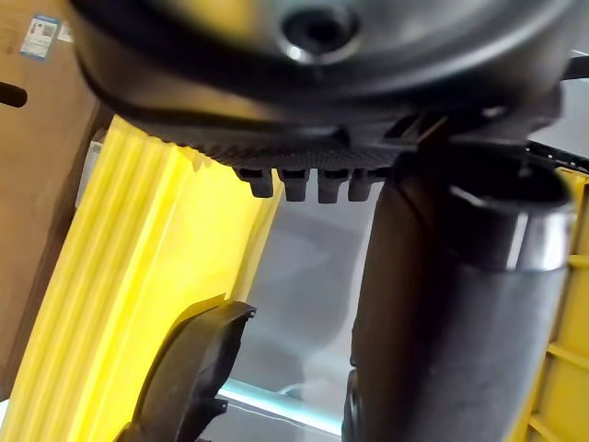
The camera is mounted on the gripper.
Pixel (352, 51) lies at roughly 4 cm from the camera.
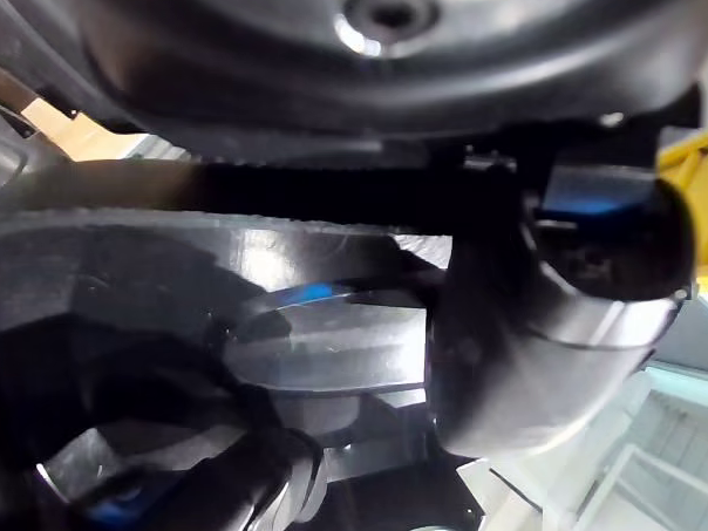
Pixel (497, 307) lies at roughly 6 cm from the camera.
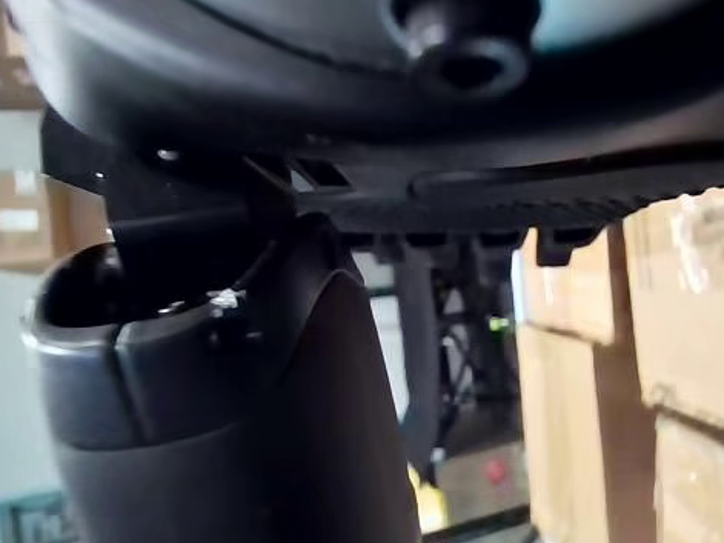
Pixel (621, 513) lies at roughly 40 cm from the camera.
